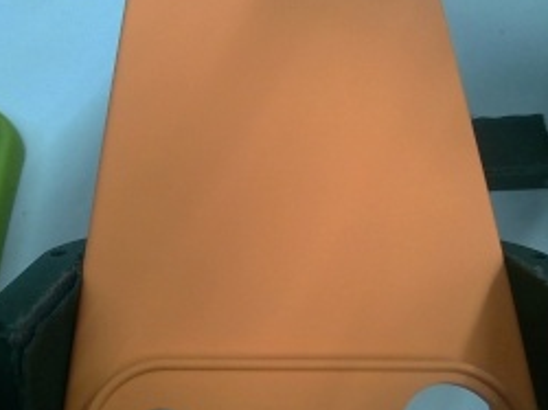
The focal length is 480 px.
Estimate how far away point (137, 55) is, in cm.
8.9
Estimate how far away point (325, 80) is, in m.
0.089
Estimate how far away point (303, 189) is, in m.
0.080
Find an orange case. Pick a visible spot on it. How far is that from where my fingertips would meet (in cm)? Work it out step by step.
Where the fingertips would meet: at (288, 266), depth ≈ 11.4 cm
Orange case: at (297, 297), depth ≈ 7.3 cm
Ahead = object depth - fingertip depth = 7.3 - 11.4 = -4.1 cm
Right of the fingertips ≈ -0.2 cm
Down from the fingertips ≈ 0.2 cm
Distance = sqrt(ahead^2 + right^2 + down^2) = sqrt((-4.1)^2 + (-0.2)^2 + 0.2^2) = 4.1 cm
